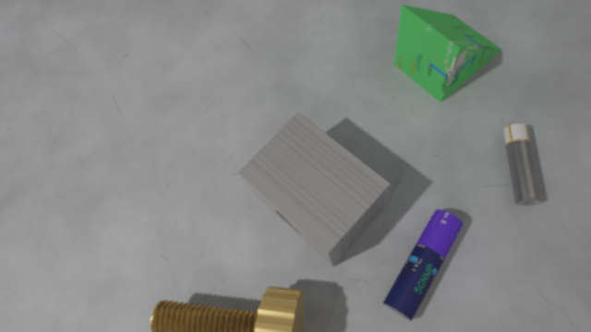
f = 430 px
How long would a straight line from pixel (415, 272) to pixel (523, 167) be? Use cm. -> 9.4 cm.
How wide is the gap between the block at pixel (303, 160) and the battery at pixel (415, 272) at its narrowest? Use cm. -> 2.7 cm.
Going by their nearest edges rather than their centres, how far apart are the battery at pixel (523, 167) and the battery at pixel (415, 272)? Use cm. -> 3.6 cm.
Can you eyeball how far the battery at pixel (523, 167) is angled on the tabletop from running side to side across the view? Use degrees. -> 89 degrees.
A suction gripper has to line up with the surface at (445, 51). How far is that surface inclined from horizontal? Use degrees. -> 90 degrees.
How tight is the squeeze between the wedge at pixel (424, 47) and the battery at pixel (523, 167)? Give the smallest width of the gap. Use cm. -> 4.3 cm.
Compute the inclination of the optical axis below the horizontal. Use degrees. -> 67 degrees.
